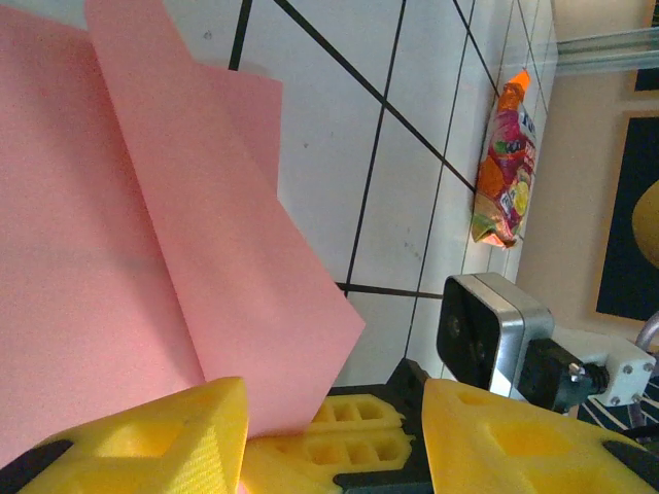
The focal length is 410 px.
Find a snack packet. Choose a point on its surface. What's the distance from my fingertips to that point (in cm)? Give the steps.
Where the fingertips would meet: at (333, 397), depth: about 9.4 cm
Snack packet: at (507, 167), depth: about 36.0 cm
Forward = object depth - fingertip depth = 36.0 - 9.4 = 26.6 cm
Right of the fingertips: about 15.8 cm
Down from the fingertips: about -10.7 cm
Distance = sqrt(forward^2 + right^2 + down^2) = sqrt(26.6^2 + 15.8^2 + (-10.7)^2) = 32.7 cm
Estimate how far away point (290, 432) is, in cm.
14.9
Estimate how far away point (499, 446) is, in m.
0.063
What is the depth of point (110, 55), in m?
0.098
